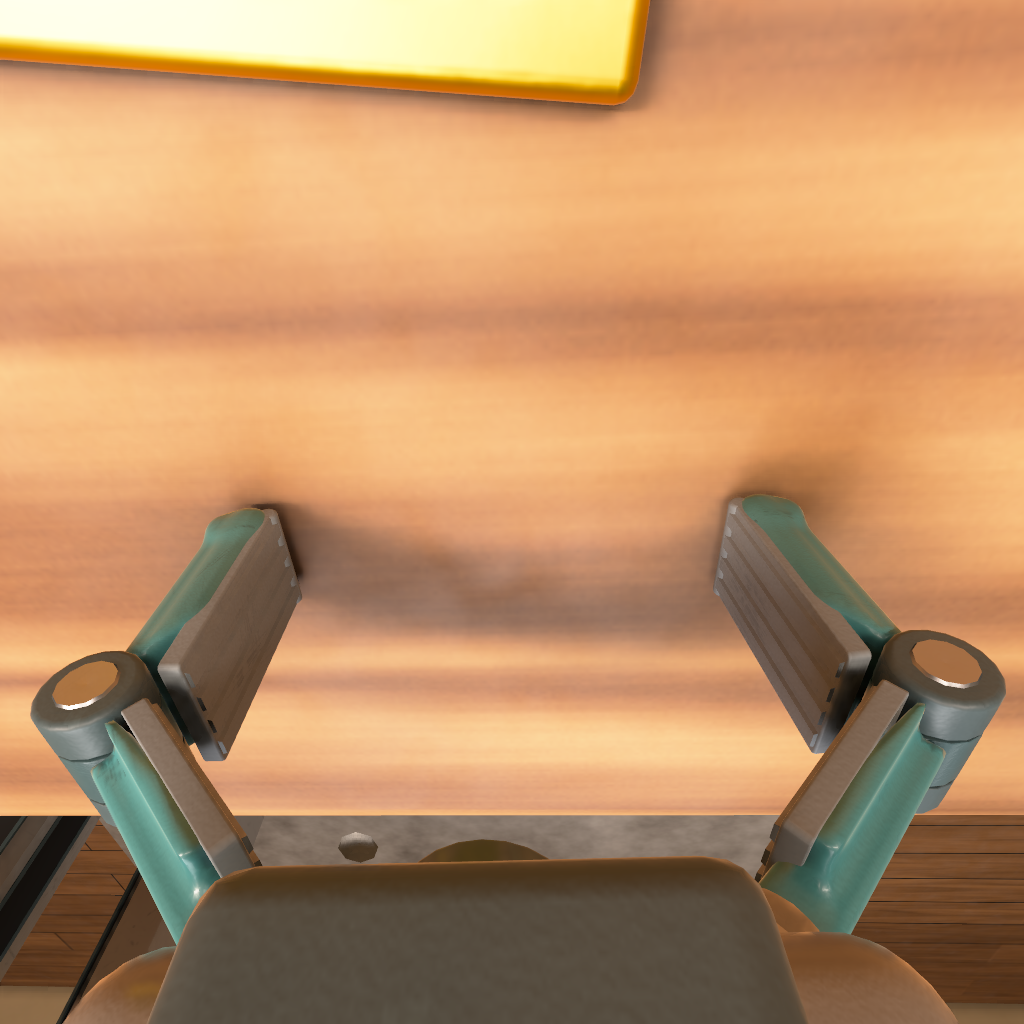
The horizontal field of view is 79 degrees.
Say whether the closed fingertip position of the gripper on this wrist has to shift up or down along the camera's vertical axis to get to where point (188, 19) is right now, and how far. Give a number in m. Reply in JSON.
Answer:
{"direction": "up", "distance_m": 0.071}

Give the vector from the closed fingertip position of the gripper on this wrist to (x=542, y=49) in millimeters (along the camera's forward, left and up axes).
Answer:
(-55, -4, 68)

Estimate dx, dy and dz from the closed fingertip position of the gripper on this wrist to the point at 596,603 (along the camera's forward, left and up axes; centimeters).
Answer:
(0.9, -2.0, -1.4)

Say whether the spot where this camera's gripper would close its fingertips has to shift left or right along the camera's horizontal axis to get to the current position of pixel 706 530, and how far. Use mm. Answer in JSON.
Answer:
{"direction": "right", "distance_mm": 42}

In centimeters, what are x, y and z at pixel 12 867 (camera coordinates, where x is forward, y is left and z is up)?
(74.0, 59.7, -42.5)

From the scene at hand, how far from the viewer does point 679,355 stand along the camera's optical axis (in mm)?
112

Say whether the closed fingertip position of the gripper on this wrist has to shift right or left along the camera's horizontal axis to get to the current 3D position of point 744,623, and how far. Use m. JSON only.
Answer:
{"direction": "right", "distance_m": 0.047}

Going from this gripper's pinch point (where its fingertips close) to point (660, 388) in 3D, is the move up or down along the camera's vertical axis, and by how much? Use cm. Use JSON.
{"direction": "up", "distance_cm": 3.0}

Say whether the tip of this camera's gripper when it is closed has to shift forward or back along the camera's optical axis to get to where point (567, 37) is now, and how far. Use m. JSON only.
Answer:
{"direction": "back", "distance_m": 0.056}

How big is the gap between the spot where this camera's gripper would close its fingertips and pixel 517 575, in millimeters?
9

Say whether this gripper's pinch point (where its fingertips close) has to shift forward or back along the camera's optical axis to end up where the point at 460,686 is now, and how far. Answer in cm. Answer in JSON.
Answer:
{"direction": "forward", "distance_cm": 2.7}

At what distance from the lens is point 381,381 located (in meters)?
0.116

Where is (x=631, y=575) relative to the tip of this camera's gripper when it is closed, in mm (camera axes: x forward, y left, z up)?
(4, -28, -7)

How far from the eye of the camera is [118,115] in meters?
0.094

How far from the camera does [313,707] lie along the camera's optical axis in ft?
0.559

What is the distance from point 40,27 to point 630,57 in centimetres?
7.8

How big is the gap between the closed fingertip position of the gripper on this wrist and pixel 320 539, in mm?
42

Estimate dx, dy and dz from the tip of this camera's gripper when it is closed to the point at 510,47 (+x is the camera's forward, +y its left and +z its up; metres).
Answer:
(-0.055, 0.000, 0.068)
